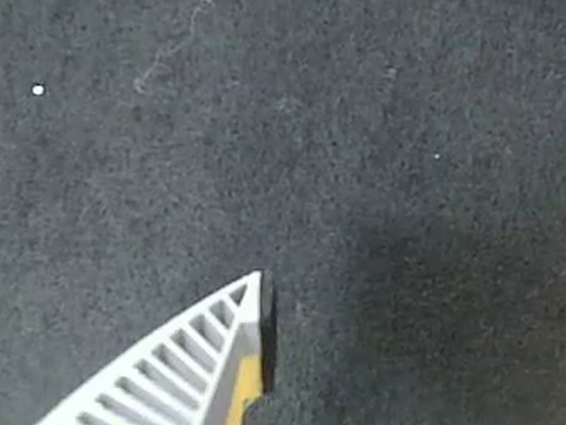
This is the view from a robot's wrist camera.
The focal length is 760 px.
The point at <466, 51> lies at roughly 16.1 cm from the camera.
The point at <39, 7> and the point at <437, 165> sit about 10.0 cm from each other.
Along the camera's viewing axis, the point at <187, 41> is 17.2 cm out.
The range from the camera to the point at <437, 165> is 16.0 cm.
